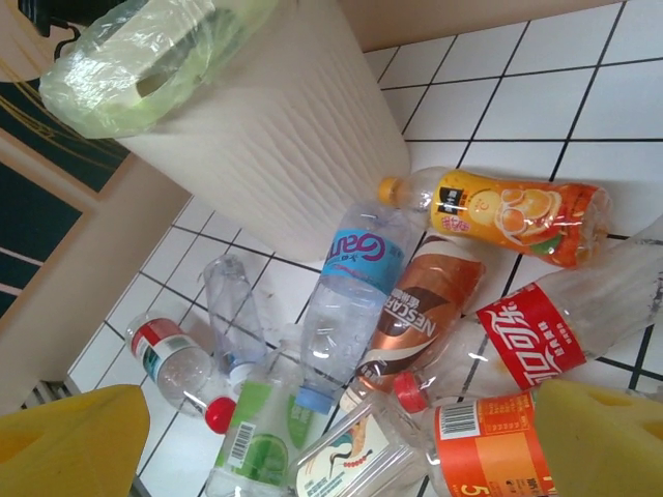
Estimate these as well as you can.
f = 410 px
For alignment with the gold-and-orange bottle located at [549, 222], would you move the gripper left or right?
right
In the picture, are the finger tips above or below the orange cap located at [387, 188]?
below
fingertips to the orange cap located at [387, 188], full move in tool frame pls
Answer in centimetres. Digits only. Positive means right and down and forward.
+5.5, +5.7, +34.0
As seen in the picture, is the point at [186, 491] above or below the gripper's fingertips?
below
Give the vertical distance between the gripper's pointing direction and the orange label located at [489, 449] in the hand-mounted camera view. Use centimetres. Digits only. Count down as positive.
+13.6
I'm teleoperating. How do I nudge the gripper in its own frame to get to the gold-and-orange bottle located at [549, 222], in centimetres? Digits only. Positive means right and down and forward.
+15.5, +3.9, +20.6
